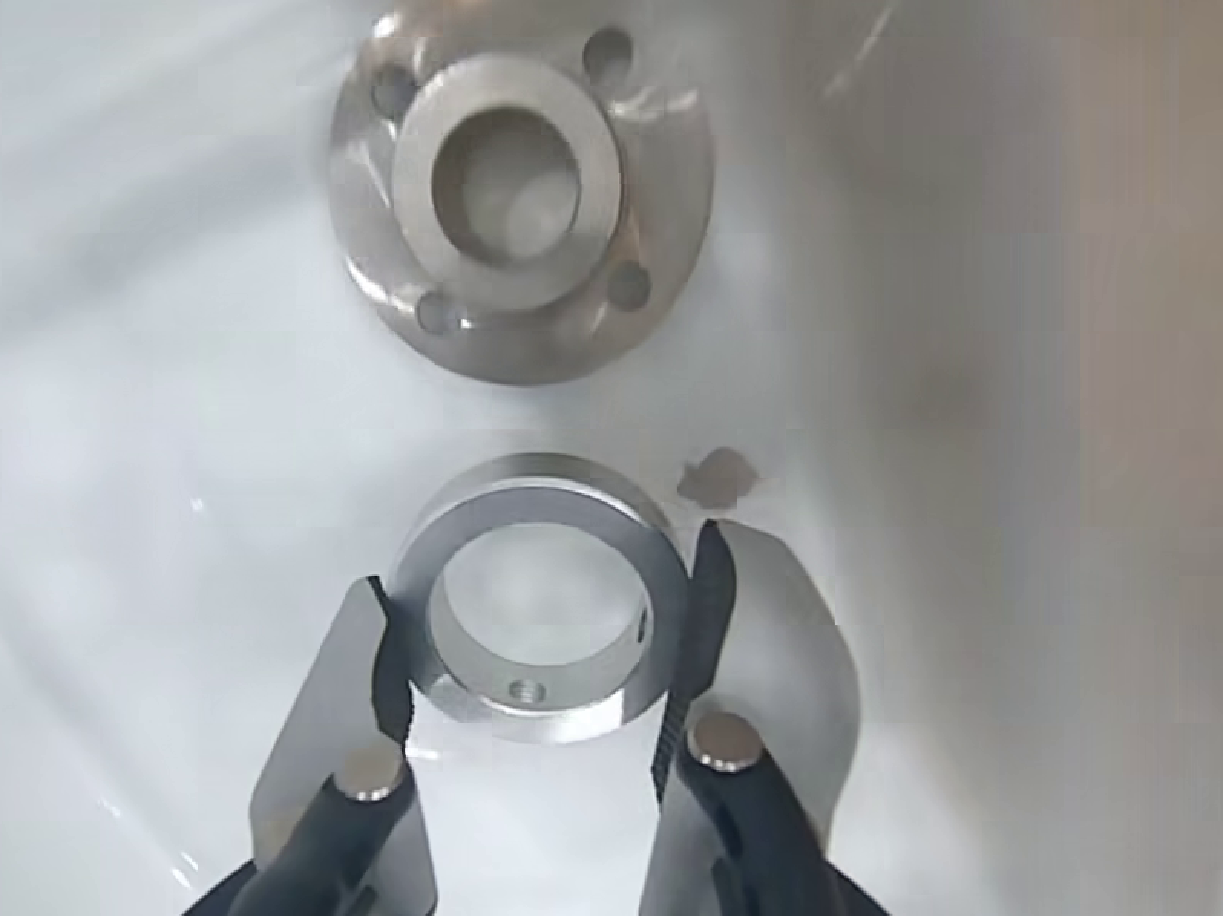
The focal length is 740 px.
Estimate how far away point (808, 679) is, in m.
0.095
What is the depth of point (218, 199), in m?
0.115
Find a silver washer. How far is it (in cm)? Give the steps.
Pixel: (580, 700)
Edges: (505, 734), (568, 457)
Apparent size = √((568 − 505)² + (734 − 457)²) = 284 px
Actual size ≈ 4.7 cm
Distance = focal length × actual size / apparent size = 740 × 4.7 / 284 = 12.2 cm
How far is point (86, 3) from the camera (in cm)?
10.3
